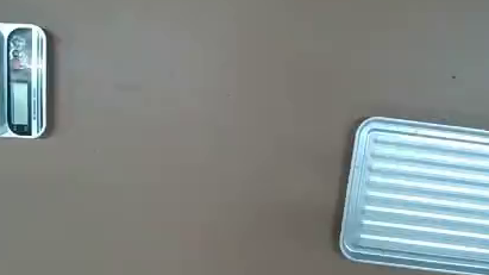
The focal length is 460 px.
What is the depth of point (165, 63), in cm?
61.7
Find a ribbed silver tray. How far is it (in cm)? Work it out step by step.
Position in the image: (442, 199)
Opposite edges: (434, 270), (452, 126)
Size in the image = √((452 − 434)² + (270 − 126)²) = 145 px
Actual size ≈ 19.9 cm
Depth = focal length × actual size ÷ size in the image = 460 × 19.9 ÷ 145 = 63.1 cm
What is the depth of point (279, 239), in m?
0.641
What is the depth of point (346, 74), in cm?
61.4
